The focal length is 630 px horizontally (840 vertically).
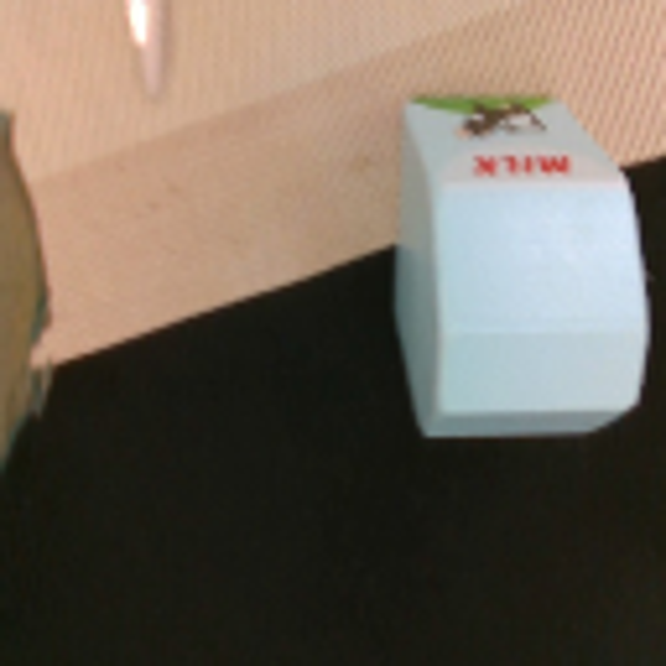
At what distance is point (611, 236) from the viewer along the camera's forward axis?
0.460ft

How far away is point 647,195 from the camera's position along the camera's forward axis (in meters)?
0.185

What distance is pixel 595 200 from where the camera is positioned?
141mm

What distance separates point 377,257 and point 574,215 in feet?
0.213

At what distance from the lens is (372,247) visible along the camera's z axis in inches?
7.53

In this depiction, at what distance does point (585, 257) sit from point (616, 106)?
0.057 metres

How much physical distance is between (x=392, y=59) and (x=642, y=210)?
3.14 inches

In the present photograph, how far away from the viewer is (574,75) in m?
0.176

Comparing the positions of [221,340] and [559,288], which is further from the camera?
[221,340]

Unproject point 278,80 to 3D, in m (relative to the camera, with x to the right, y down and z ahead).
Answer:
(-0.015, -0.055, 0.181)

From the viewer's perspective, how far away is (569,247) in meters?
0.140

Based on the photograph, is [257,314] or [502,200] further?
[257,314]

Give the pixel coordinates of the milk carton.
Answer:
(522, 267)

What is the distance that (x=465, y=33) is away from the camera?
175 millimetres

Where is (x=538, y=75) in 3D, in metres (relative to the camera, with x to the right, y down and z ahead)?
(0.057, -0.055, 0.176)

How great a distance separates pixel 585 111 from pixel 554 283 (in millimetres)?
59

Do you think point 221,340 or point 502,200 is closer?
point 502,200

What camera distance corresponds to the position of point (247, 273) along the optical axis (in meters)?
0.196
